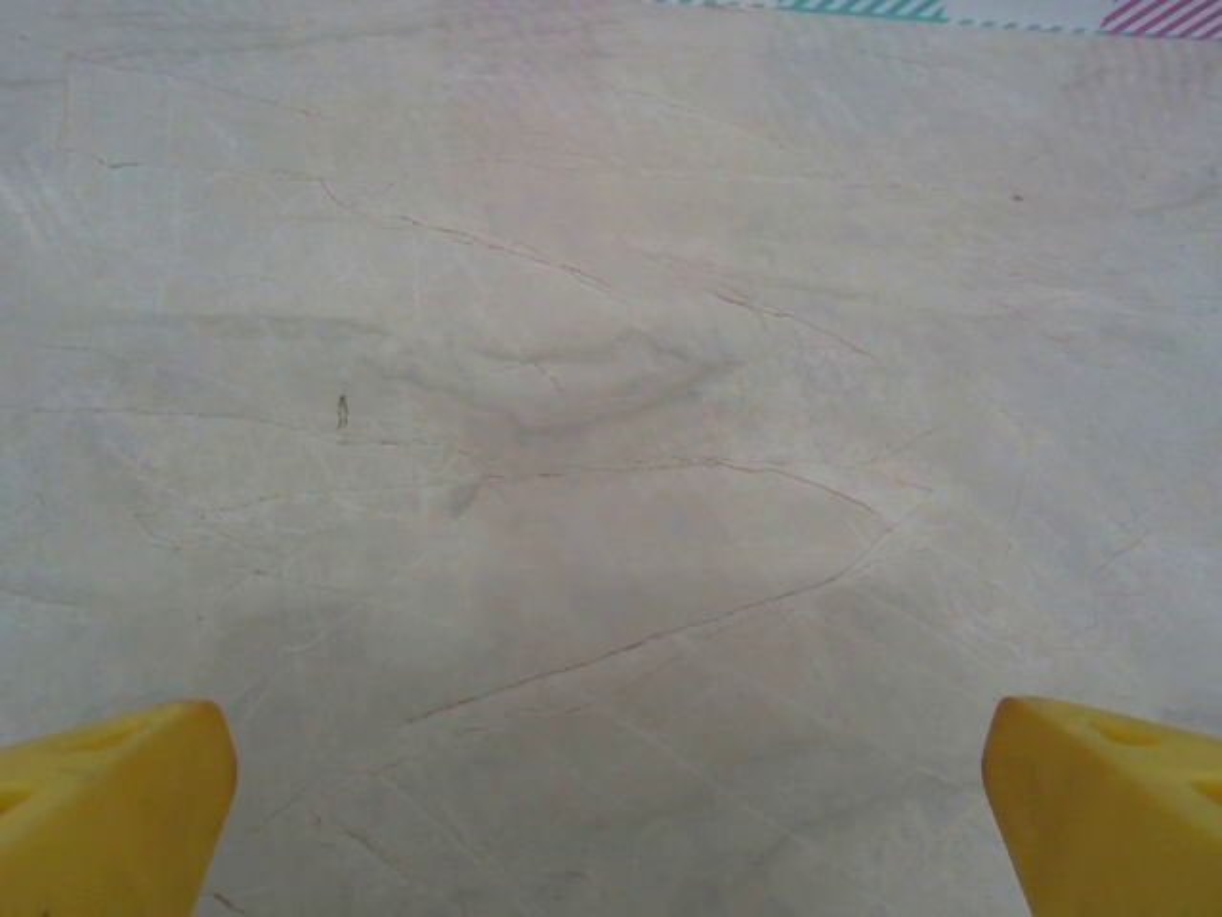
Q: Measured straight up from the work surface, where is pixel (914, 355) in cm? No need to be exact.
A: 0 cm.
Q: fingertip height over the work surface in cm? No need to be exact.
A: 5 cm.
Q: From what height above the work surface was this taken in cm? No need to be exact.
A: 15 cm.
